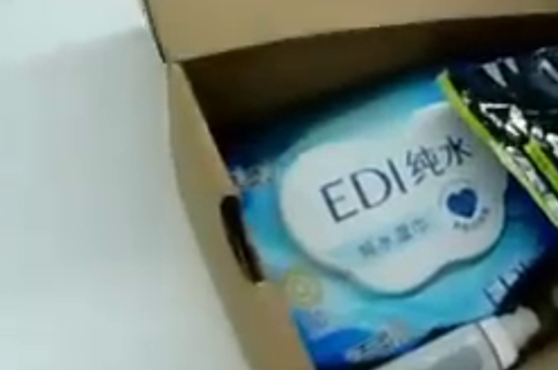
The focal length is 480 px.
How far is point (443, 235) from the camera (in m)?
0.206
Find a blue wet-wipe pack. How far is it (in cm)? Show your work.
Position in the image: (394, 233)
Edge pixels: (344, 103), (445, 327)
Apparent span = √((445 - 344)² + (327 - 103)²) = 246 px
True span ≈ 11.1 cm
Depth = focal length · true span / apparent span = 480 · 11.1 / 246 = 21.7 cm
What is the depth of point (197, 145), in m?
0.150
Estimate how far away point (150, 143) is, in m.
0.252
